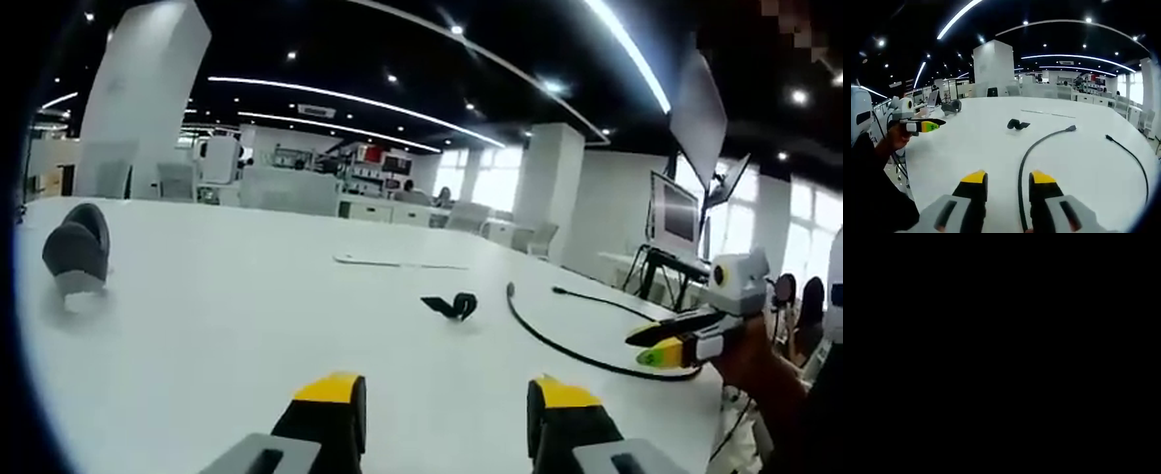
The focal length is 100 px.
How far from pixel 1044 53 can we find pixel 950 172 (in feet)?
17.747

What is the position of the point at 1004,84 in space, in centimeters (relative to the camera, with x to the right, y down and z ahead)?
(-8.9, -123.6, 306.7)

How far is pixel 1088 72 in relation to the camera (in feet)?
13.872

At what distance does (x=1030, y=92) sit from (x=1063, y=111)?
0.773 m

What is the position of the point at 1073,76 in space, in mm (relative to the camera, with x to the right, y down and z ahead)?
(3894, -2764, 4636)

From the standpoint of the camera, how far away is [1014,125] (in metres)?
0.309

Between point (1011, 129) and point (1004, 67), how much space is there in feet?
10.312

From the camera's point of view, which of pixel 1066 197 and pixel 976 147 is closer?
pixel 1066 197

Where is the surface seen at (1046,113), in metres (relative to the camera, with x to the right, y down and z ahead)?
(0.203, -0.054, 0.498)

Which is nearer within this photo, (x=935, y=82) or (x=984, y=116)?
(x=984, y=116)

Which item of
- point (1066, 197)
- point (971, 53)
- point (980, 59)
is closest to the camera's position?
point (1066, 197)

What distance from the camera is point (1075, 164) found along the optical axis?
0.510 ft

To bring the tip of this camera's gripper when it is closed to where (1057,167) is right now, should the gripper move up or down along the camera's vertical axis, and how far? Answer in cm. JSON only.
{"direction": "down", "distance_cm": 2.7}

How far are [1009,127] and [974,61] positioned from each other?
357.6cm

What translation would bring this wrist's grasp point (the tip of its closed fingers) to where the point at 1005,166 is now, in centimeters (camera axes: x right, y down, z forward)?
(-1.4, 2.6, 5.4)

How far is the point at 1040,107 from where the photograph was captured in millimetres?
604

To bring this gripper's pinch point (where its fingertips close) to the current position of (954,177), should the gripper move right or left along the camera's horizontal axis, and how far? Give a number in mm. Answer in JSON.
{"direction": "left", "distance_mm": 108}

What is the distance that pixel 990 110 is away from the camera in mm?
633

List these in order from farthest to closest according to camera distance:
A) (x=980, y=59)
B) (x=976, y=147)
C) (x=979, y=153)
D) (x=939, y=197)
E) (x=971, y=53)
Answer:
(x=971, y=53) → (x=980, y=59) → (x=976, y=147) → (x=979, y=153) → (x=939, y=197)

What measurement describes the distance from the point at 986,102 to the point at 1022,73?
16.695 feet

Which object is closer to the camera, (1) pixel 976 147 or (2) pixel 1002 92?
(1) pixel 976 147

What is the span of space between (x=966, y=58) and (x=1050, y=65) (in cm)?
444.6

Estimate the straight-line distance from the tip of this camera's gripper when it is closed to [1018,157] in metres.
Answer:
0.078

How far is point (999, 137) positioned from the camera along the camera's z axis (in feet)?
0.965

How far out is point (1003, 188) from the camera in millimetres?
132

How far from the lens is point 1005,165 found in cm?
18.4

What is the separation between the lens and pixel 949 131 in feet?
1.161
